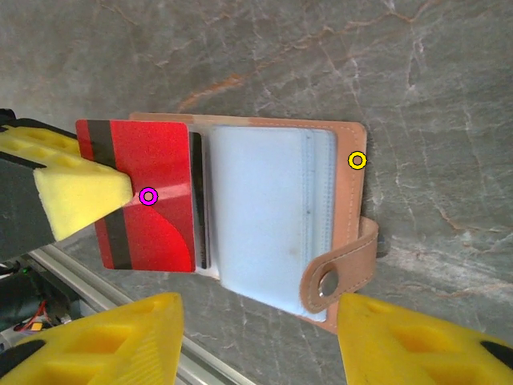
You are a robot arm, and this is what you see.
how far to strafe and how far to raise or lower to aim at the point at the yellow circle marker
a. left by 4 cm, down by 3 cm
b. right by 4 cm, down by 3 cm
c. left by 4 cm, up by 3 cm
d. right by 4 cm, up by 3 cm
d

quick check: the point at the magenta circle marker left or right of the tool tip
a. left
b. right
a

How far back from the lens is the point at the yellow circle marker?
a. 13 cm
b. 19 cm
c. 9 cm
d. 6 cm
a

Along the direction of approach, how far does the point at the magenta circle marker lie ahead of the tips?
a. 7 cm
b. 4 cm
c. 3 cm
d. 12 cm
a

